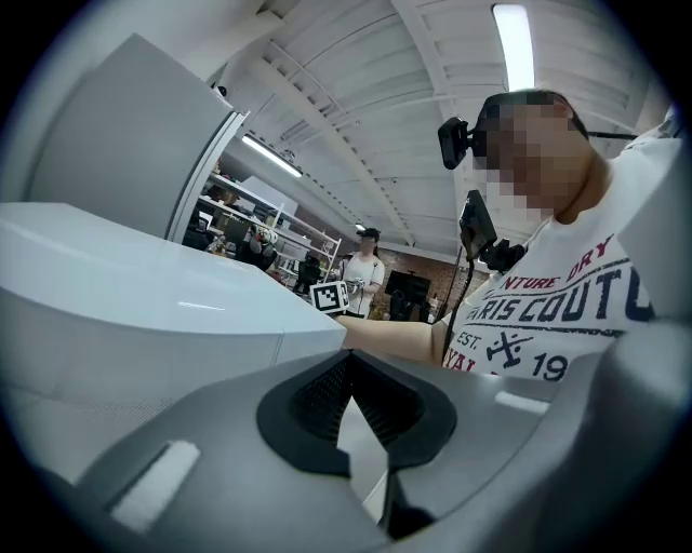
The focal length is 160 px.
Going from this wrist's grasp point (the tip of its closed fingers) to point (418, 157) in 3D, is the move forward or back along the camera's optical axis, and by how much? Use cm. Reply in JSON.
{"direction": "forward", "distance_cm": 177.3}

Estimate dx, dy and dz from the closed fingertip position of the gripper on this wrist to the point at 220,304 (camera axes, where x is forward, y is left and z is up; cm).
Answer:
(0.7, 11.5, 2.7)

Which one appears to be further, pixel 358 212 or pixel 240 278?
pixel 358 212

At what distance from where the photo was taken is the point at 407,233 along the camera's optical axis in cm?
434.4

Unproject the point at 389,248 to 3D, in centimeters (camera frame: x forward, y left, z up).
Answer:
(503.7, -135.9, 77.4)

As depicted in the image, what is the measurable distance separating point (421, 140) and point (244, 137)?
2.464 m

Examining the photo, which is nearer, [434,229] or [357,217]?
[434,229]

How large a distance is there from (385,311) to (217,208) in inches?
185.54

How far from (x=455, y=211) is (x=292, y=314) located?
352.5 cm

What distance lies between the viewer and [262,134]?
220.9 cm

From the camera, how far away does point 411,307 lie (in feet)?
13.895

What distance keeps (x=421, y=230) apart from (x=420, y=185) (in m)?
1.820

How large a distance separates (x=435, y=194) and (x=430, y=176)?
1.554ft

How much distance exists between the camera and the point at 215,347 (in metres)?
0.083

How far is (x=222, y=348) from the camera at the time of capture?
0.284ft

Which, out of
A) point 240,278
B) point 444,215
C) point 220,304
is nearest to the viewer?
point 220,304

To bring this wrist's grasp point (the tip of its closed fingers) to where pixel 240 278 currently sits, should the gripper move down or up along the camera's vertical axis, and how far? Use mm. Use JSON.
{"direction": "up", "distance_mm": 46}

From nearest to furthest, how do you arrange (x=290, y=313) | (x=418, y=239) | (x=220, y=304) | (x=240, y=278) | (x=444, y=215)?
(x=220, y=304) < (x=290, y=313) < (x=240, y=278) < (x=444, y=215) < (x=418, y=239)

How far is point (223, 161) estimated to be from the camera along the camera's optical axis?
257.3 centimetres

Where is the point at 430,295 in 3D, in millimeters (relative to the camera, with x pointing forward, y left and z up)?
(4167, -2305, -610)

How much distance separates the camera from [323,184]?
3.562 m

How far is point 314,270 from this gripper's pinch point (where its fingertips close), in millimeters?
2857

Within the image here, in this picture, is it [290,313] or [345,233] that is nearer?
[290,313]

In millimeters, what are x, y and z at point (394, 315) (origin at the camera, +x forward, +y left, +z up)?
(3278, -988, -896)

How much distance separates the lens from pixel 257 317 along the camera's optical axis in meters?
0.129

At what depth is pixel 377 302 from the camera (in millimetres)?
4779

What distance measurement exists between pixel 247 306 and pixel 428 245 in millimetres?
5059
